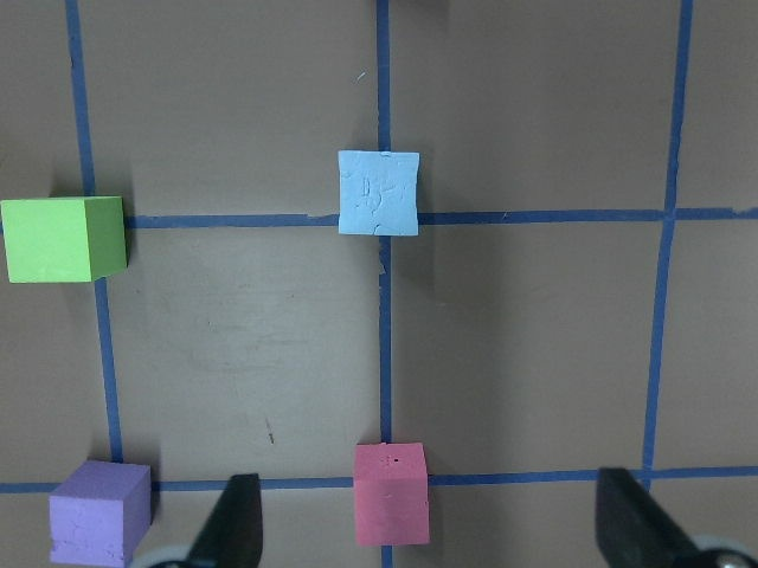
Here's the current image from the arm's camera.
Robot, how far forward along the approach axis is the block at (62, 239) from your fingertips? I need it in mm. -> 237
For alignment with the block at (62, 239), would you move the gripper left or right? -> left
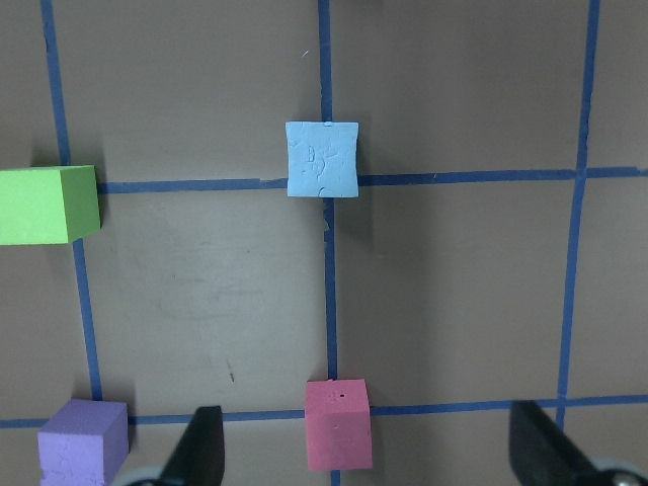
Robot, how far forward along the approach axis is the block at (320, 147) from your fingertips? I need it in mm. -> 227
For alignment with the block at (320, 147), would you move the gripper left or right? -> left
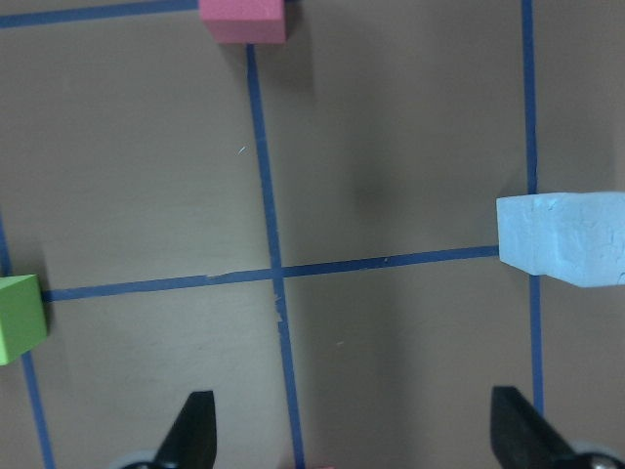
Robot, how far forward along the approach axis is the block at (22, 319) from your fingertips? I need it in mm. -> 210
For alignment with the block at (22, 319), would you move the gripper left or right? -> left
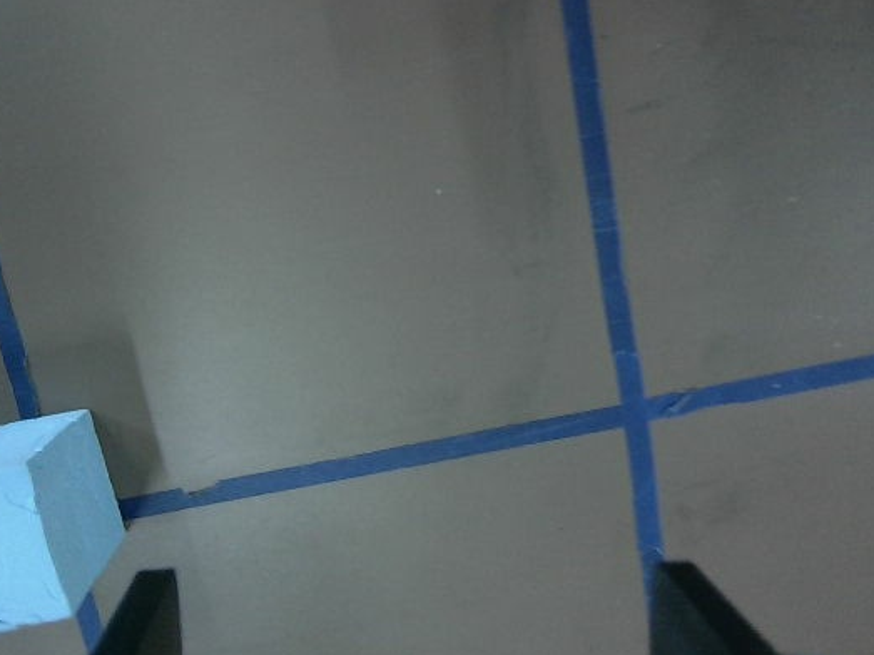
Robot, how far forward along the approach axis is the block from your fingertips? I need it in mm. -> 106
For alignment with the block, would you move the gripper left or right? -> left
